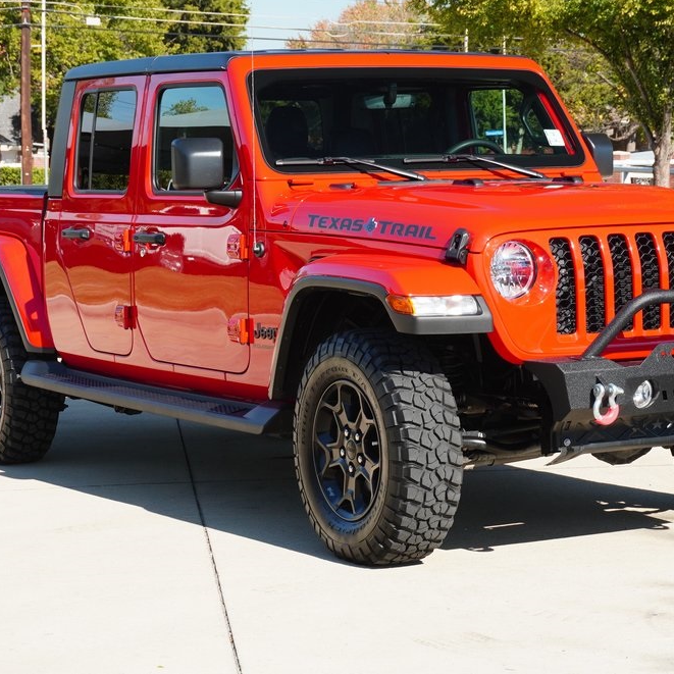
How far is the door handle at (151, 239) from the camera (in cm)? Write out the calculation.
Opposite edges: (133, 238), (165, 239)
True span: about 13.2 cm
Span in pixels = sqrt((165 - 133)^2 + (239 - 238)^2) = 32 px
Focal length: about 2110 px
Distance from the camera = focal length * true span / span in pixels = 2110 * 13.2 / 32 = 870.4 cm
